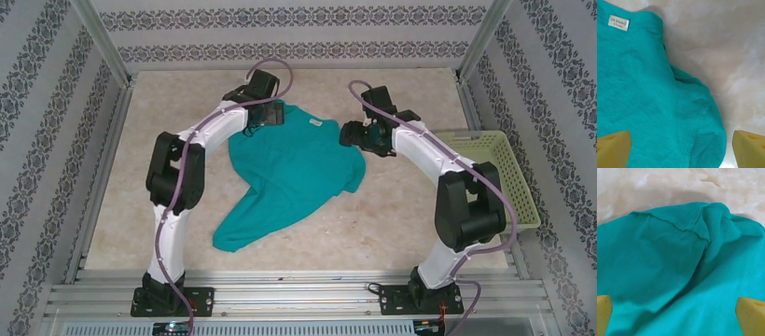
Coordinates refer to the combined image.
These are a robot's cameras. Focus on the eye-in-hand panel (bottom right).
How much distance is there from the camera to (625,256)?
15.0cm

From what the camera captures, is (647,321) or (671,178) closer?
(647,321)

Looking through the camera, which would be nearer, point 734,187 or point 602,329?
point 602,329

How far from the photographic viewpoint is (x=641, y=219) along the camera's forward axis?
0.161 meters

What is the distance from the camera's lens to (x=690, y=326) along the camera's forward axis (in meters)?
0.149

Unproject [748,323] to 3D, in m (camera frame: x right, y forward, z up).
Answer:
(0.040, 0.083, -0.042)

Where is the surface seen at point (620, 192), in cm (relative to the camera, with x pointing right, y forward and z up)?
(-8.2, 18.1, 8.1)

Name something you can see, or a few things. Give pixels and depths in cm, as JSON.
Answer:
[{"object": "cloth", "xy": [668, 273], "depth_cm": 15.0}]

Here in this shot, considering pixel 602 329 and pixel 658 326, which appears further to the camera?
pixel 658 326

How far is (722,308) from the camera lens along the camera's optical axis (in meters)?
0.158

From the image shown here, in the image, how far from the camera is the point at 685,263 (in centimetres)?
15.3

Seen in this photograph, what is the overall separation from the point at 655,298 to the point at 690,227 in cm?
8.6

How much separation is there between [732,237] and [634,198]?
136 mm

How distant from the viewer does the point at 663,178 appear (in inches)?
7.45

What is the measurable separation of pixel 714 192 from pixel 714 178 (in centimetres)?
2.2

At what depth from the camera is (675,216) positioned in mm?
162

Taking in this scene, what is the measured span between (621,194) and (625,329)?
0.547ft

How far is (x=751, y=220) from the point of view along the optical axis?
0.575ft
